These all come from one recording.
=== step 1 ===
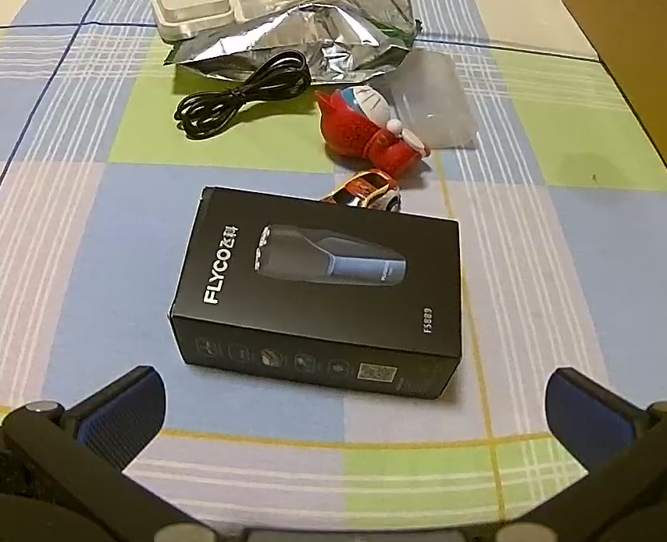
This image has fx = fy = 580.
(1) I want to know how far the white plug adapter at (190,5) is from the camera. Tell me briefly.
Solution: 422 millimeters or so.
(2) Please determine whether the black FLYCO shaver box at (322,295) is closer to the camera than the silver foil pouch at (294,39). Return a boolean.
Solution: True
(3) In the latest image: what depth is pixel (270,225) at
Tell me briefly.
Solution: Estimated at 276 millimeters.
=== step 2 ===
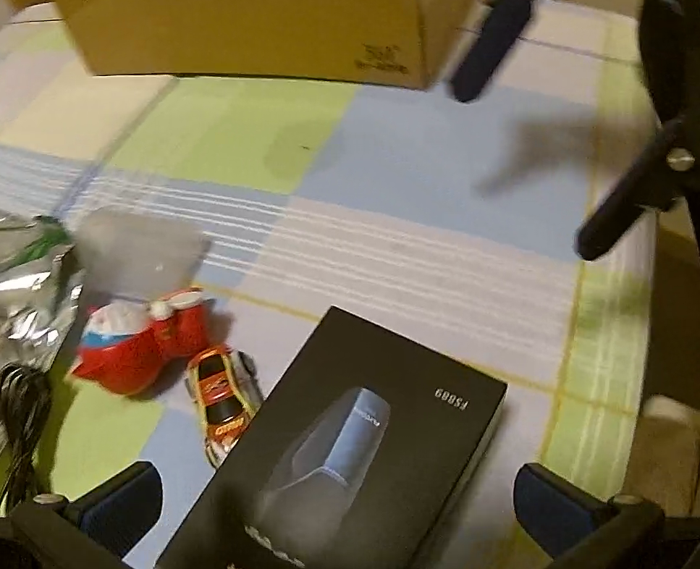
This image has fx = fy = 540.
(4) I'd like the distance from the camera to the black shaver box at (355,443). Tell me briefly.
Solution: Roughly 185 millimeters.
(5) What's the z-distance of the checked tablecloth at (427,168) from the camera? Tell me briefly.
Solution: Maybe 324 millimeters.
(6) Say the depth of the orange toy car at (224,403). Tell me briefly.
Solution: Estimated at 230 millimeters.
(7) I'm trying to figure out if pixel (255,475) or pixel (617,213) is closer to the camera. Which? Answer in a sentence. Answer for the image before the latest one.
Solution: Pixel (255,475) is the nearer one.
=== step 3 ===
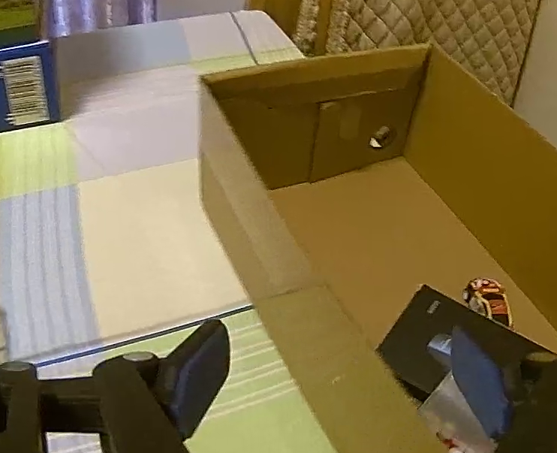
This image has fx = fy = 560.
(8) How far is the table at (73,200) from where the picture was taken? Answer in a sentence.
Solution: The table at (73,200) sits about 469 millimeters away.
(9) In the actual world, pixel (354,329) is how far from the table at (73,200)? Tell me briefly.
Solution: Just about 315 millimeters.
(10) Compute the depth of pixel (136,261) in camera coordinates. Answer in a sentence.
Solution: Pixel (136,261) sits about 432 millimeters away.
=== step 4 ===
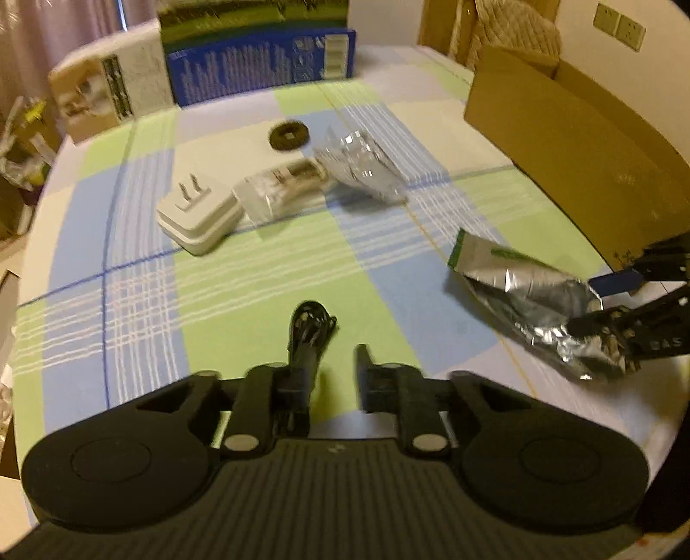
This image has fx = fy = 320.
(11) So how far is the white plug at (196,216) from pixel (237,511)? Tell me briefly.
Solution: Roughly 236 millimeters in a straight line.
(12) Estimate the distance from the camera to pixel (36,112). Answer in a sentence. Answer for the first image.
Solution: Pixel (36,112) sits about 377 millimeters away.
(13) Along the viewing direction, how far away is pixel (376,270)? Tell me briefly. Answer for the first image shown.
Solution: Roughly 266 millimeters.
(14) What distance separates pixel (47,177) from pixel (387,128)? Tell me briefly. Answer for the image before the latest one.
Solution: Estimated: 318 millimeters.
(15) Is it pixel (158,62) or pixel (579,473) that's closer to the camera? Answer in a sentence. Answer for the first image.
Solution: It's pixel (579,473).
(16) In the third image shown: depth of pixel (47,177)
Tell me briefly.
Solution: Somewhere near 486 millimeters.
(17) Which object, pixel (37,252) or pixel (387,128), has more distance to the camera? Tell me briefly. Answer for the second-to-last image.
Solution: pixel (387,128)
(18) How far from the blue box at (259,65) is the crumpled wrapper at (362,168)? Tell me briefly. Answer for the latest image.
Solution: Roughly 282 millimeters.
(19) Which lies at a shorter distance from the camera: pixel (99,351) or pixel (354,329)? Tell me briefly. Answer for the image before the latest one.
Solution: Pixel (354,329), it seems.
